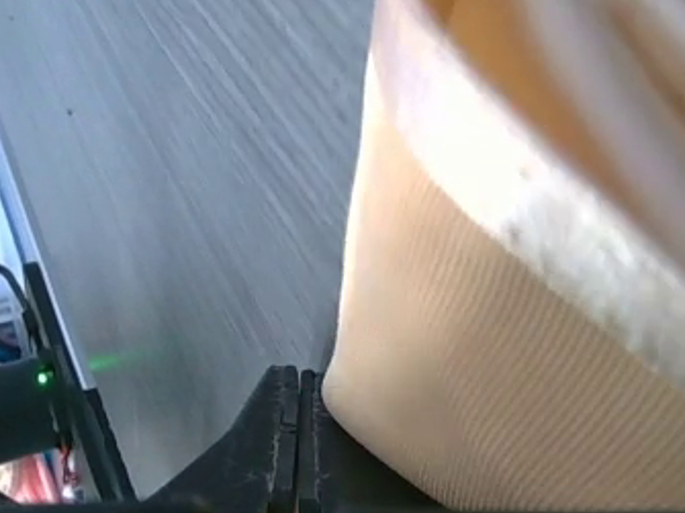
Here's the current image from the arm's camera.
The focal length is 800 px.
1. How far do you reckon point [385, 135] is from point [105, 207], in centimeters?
Looks like 23.3 cm.
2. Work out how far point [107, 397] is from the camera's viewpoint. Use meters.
Close to 0.401 m.
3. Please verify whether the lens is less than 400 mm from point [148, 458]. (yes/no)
yes
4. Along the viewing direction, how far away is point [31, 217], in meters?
Maybe 0.542 m.
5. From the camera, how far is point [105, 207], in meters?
0.304 m, roughly.
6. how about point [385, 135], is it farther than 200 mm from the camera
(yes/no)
no
